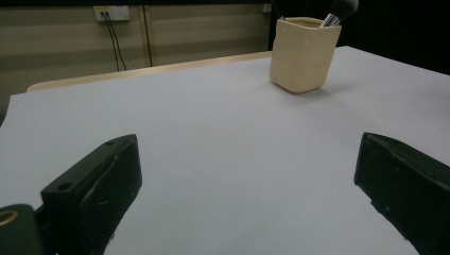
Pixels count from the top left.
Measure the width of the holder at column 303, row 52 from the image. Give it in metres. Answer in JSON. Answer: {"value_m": 0.093}
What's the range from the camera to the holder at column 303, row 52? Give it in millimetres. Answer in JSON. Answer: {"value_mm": 352}
